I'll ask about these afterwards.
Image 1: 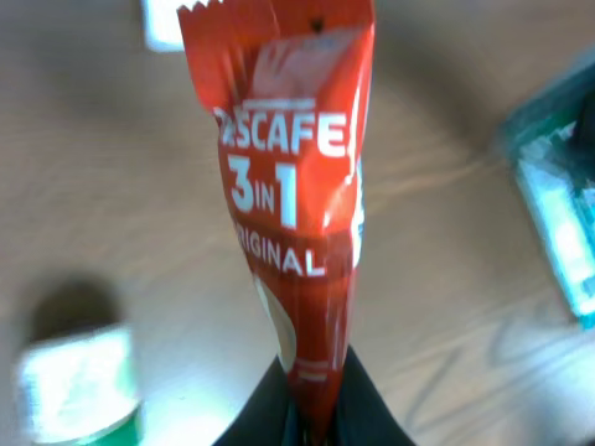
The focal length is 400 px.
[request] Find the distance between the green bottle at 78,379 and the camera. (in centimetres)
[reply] Around 24.8 cm.
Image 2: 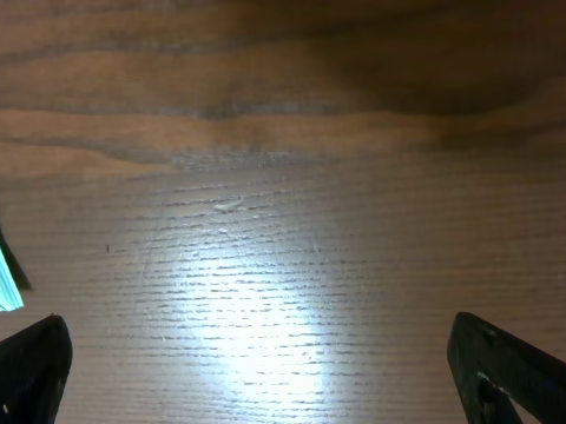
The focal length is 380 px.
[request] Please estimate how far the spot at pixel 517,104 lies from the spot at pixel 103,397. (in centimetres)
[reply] Around 23.4 cm.
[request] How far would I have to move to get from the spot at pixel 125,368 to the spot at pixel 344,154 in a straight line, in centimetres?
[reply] Around 15.1 cm.
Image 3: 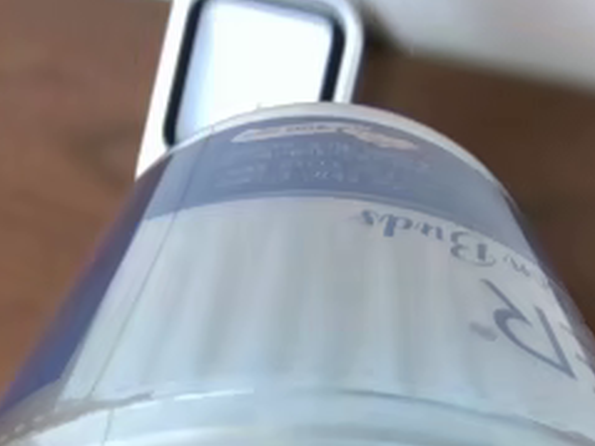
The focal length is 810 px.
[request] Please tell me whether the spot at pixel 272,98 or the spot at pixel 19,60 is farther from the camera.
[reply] The spot at pixel 19,60.
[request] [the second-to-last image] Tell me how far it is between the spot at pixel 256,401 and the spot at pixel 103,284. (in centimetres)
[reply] Around 9.5 cm.
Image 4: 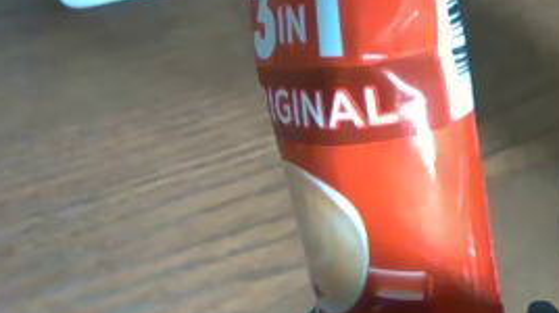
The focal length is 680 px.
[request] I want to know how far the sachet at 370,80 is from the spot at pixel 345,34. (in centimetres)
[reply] Around 0.5 cm.
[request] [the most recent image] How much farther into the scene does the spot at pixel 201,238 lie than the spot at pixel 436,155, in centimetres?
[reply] Around 33.3 cm.
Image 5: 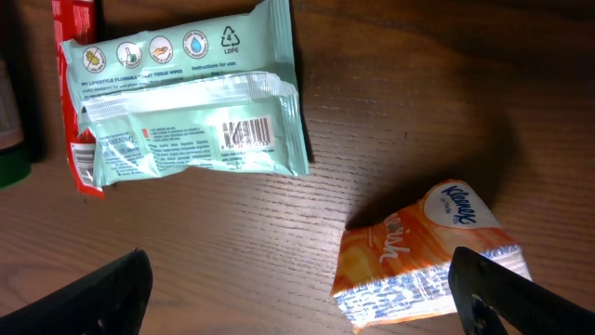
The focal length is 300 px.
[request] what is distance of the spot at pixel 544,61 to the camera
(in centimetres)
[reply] Around 12.5 cm.
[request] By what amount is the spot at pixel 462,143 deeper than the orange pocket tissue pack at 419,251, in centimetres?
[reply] Around 2.5 cm.
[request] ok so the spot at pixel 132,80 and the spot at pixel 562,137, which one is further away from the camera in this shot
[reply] The spot at pixel 132,80.
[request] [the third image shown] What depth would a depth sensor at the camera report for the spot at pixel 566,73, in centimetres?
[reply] Around 46.9 cm.
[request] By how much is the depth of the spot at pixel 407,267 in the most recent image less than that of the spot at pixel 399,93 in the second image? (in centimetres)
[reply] 3.2 cm.
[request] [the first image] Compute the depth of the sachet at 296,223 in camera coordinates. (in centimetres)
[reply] Around 6.5 cm.
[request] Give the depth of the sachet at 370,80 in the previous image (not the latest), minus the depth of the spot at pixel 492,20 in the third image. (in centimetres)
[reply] -37.8 cm.
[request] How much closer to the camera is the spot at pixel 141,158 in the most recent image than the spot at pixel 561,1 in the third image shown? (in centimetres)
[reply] 24.8 cm.
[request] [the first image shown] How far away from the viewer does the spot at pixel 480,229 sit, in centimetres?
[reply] Around 48.3 cm.
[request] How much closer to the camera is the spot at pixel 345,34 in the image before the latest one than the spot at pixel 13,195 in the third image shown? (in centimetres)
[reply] 36.2 cm.
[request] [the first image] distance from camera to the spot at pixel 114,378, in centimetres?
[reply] Around 26.0 cm.
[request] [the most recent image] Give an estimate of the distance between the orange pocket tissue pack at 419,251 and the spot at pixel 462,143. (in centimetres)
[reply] Around 6.0 cm.
